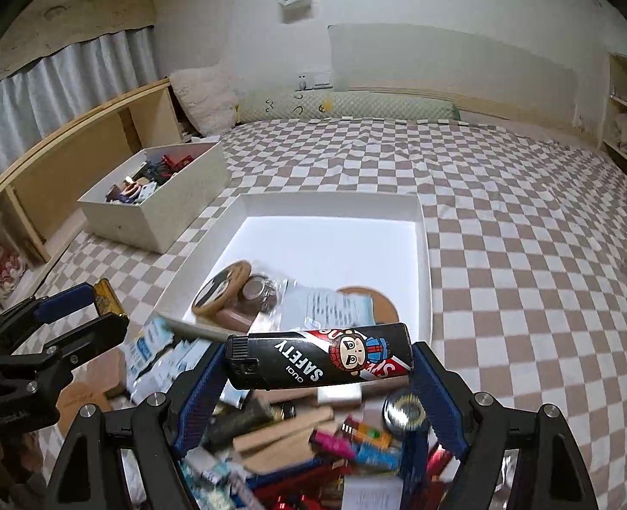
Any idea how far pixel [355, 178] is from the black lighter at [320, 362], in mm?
485 millimetres
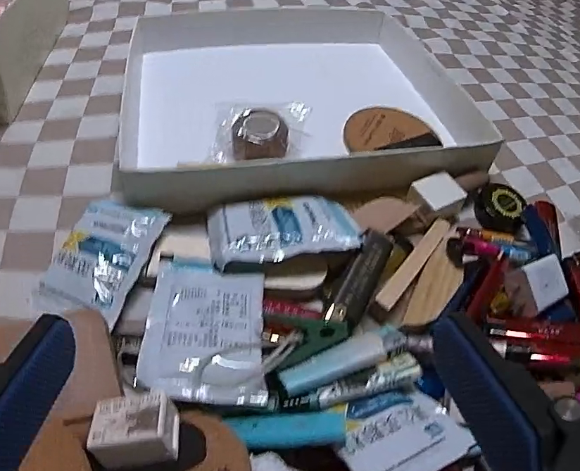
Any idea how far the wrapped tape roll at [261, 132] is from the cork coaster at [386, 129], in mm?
125 millimetres
